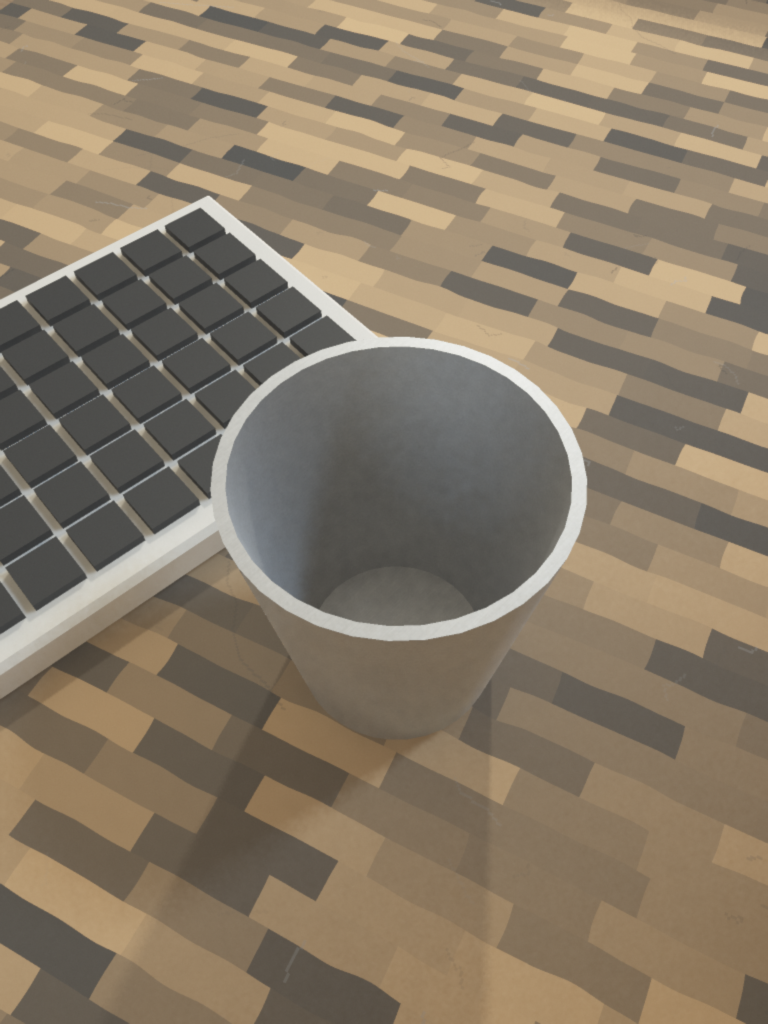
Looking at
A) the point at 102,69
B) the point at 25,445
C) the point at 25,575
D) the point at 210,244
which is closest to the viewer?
the point at 25,575

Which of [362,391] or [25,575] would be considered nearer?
[362,391]

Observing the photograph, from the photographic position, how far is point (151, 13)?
1.483 ft

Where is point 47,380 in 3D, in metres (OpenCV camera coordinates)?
(-0.108, -0.042, 0.292)

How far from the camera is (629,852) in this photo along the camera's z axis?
0.738ft

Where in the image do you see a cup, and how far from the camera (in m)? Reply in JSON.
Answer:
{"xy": [398, 521], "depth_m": 0.252}

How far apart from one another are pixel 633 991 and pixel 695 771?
56 millimetres

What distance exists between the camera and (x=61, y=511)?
0.263 m

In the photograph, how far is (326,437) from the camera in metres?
0.222

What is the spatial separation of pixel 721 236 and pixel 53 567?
276 millimetres

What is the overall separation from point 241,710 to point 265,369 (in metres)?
0.111

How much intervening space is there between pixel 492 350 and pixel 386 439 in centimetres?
10.7

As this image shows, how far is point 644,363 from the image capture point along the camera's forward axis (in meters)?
0.317

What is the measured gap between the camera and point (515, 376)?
0.664 ft

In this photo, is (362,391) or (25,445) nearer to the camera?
(362,391)

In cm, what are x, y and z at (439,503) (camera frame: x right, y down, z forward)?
(1.5, -0.2, 24.3)

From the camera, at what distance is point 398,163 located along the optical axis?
0.382 metres

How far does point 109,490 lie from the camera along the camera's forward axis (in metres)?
0.271
